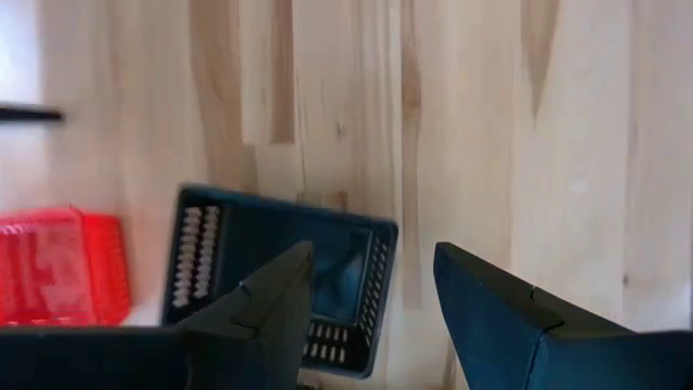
The spot at (507,256) and the spot at (427,306): distance? (in cm) No need to be exact.
distance from the spot at (507,256) to the spot at (427,306) is roughly 8 centimeters

Camera distance of the spot at (427,306)? (in cm) No need to be exact.
The spot at (427,306) is at a depth of 29 centimeters.

Is the camera more than 70 centimeters away from the spot at (300,69)?
No

Would you say the spot at (475,160) lies more than 10 centimeters from where the camera is?
Yes

